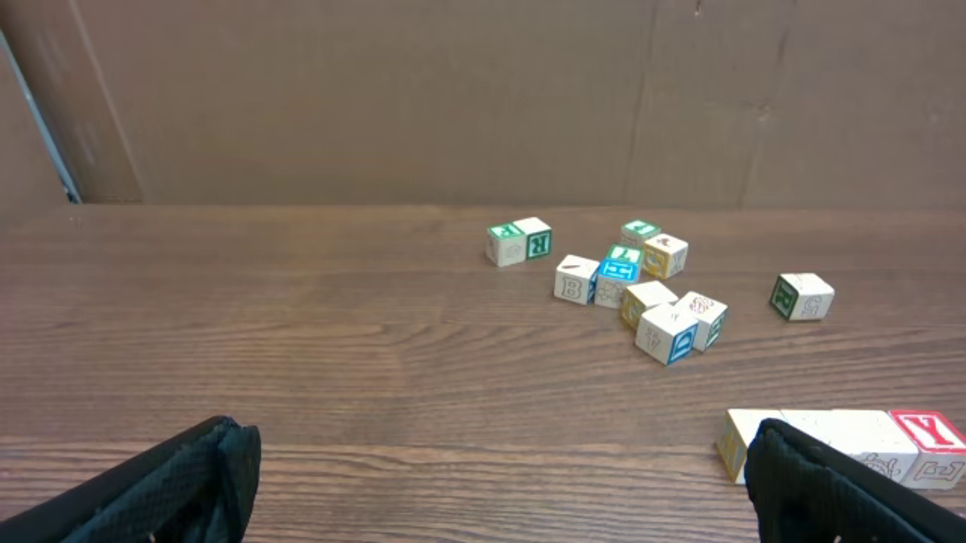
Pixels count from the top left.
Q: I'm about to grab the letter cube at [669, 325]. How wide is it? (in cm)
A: 4.2 cm.
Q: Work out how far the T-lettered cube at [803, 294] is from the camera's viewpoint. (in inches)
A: 15.2 in.
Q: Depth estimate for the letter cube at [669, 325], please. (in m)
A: 0.349 m.
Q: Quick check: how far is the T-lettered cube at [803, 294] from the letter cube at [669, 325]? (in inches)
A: 5.1 in.
